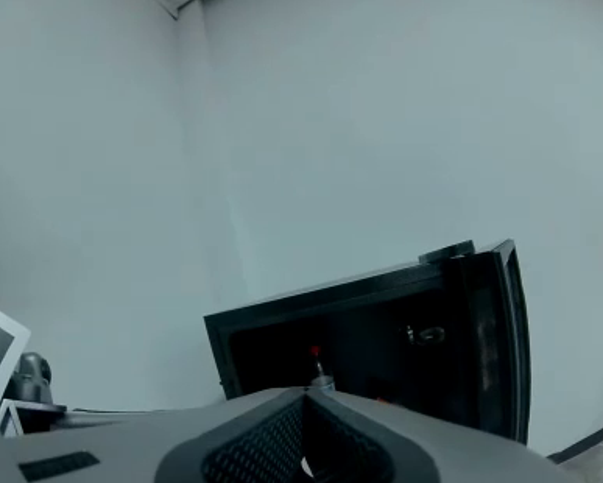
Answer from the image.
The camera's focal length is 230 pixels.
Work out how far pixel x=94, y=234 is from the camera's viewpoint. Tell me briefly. 465 mm from the camera.
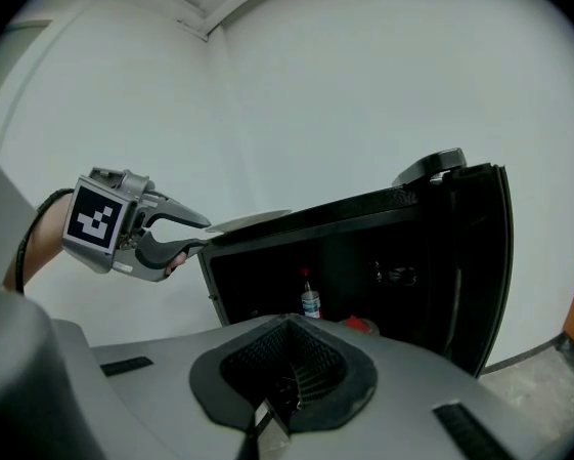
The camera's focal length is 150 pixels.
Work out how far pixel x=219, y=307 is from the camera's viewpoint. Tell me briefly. 266 mm from the camera.
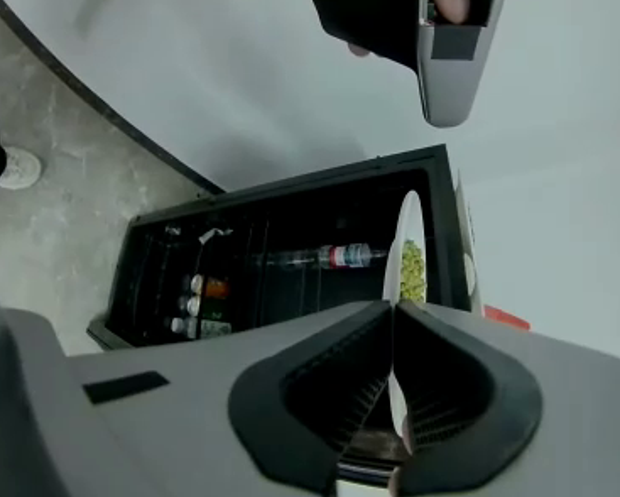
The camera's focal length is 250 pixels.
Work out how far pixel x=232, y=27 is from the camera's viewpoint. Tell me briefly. 466 mm from the camera.
